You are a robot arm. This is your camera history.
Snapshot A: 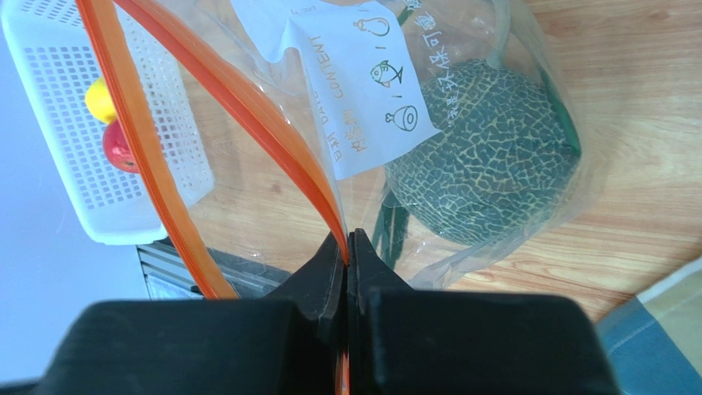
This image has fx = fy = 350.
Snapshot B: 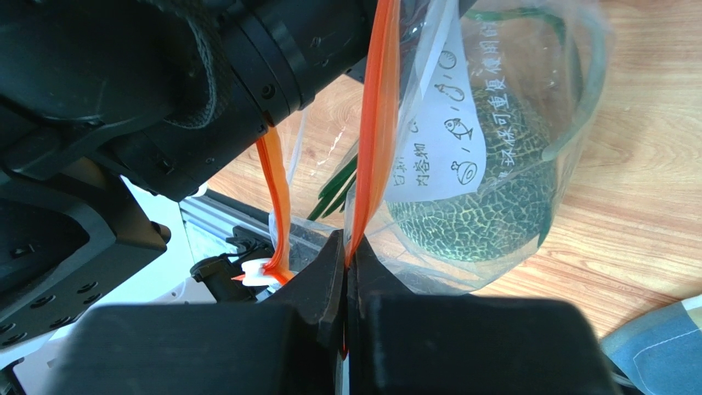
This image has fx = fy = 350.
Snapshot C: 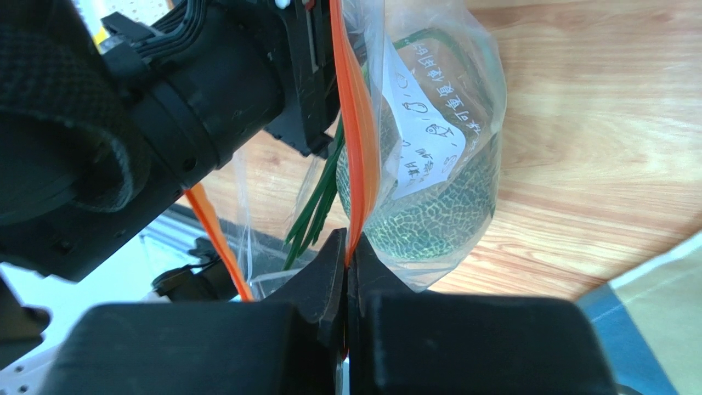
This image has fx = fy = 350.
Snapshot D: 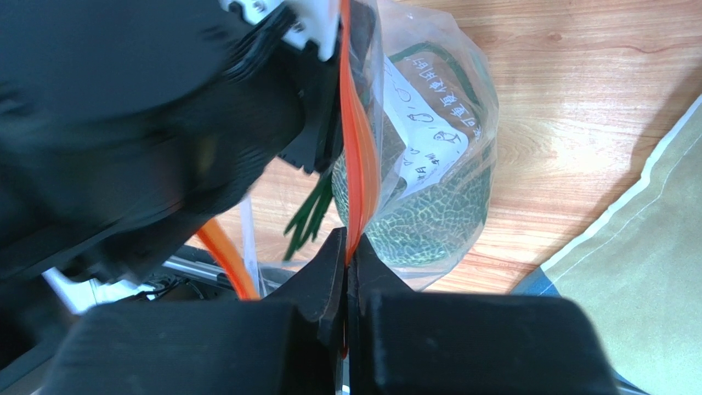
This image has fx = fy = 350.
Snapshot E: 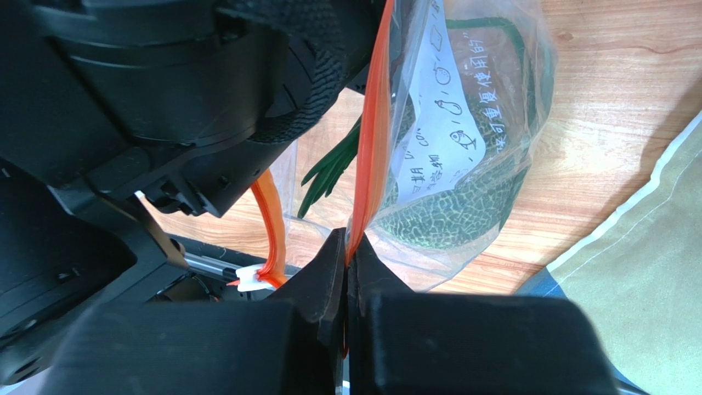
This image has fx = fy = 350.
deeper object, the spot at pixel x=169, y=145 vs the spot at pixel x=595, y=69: the spot at pixel x=595, y=69
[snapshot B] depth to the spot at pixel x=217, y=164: 13.9 cm
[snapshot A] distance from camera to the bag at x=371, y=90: 14.1 cm
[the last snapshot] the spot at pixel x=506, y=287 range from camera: 34.5 cm
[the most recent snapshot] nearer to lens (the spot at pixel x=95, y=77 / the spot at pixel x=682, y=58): the spot at pixel x=95, y=77
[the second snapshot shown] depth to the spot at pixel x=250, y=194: 56.6 cm
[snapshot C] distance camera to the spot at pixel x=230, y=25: 13.3 cm
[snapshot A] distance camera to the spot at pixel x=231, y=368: 3.0 cm
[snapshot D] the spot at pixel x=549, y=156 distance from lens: 29.3 cm
